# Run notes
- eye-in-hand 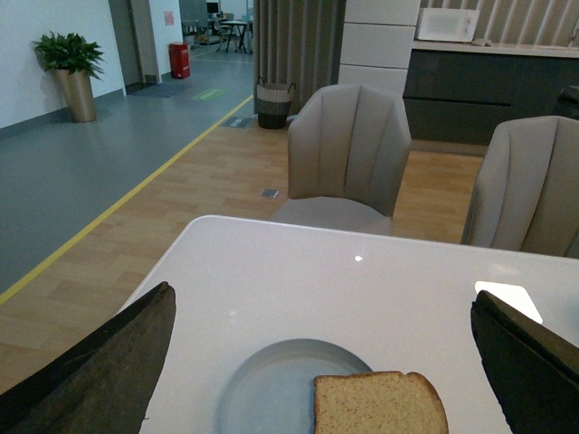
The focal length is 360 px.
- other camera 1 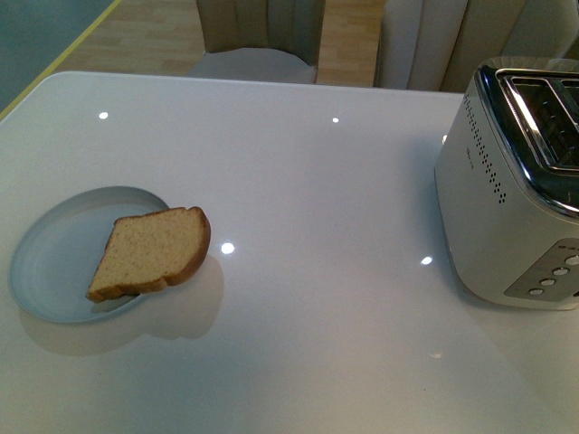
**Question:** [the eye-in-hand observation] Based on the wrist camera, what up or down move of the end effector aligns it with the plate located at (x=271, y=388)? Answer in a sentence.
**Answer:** Go 34.1 cm down.

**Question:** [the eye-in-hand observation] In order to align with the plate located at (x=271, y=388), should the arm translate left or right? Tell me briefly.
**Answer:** Left, that's it.

